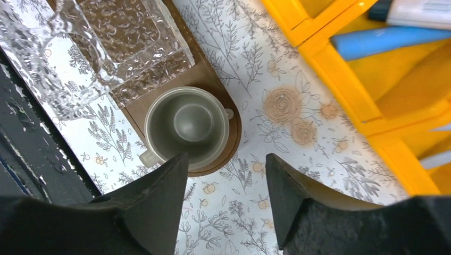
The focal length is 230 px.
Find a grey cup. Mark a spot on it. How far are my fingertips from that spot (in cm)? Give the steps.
Where the fingertips would meet: pixel (226, 158), depth ≈ 14.9 cm
Grey cup: pixel (186, 119), depth ≈ 23.0 cm
Forward = object depth - fingertip depth = 23.0 - 14.9 = 8.1 cm
Right of the fingertips ≈ -4.0 cm
Down from the fingertips ≈ -2.9 cm
Straight-line distance = sqrt(forward^2 + right^2 + down^2) = sqrt(8.1^2 + (-4.0)^2 + (-2.9)^2) = 9.5 cm
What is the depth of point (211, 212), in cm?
27.6
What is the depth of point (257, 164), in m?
0.272
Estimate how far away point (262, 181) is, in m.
0.275
